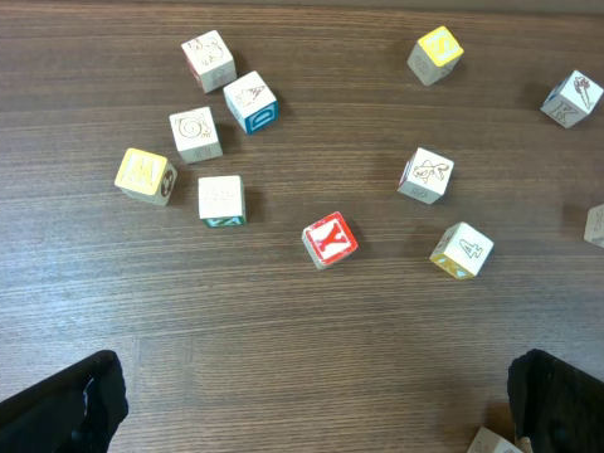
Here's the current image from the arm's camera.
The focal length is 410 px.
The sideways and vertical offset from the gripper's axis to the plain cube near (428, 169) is 7.9 cm to the right and 2.5 cm down.
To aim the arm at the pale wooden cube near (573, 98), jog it 20.7 cm to the right and 2.0 cm up.
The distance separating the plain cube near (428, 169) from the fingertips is 24.2 cm.
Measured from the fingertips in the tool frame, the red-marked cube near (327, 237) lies 0.3 cm to the right, 6.2 cm down and 18.8 cm forward.
